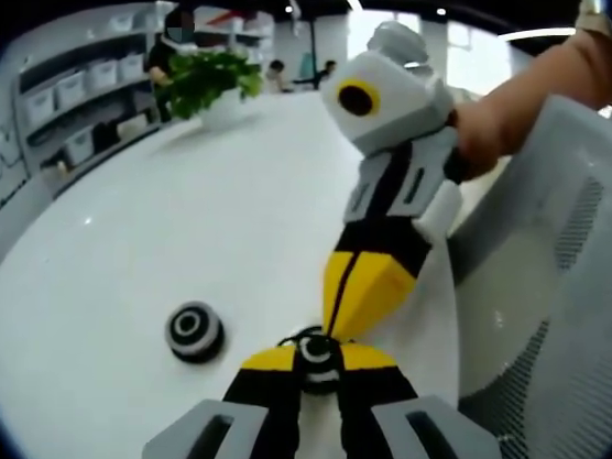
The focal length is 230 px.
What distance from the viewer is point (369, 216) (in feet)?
0.442

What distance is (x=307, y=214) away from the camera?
0.842 feet

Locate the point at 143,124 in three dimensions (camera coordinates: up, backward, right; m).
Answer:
(1.075, -1.783, -1.653)

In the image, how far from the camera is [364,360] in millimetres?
85

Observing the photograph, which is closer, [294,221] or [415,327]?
[415,327]

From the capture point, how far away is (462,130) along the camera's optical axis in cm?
12.5

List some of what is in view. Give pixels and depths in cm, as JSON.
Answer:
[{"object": "metal wheel", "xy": [317, 369], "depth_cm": 11.0}]

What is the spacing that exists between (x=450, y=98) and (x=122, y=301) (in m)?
0.324

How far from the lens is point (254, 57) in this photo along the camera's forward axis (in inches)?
122.45

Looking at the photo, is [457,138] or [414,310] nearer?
[457,138]

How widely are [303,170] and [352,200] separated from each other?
207 millimetres

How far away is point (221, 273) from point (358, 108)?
0.170 meters

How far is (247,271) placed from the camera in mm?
196

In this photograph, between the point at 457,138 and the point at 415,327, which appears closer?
the point at 457,138

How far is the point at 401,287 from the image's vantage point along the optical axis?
10.5cm

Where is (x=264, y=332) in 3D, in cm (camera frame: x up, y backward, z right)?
(-7.1, -14.9, -2.9)

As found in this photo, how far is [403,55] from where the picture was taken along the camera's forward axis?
0.341 ft

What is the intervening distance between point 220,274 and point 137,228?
0.593 feet
